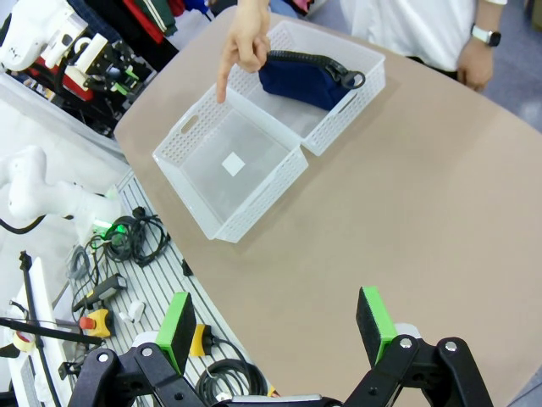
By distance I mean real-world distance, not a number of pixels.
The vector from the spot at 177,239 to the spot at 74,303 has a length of 65.2 cm.
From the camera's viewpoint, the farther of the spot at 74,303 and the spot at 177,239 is the spot at 74,303.
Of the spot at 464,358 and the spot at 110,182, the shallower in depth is the spot at 464,358.
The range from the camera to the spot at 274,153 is 58.0 cm.
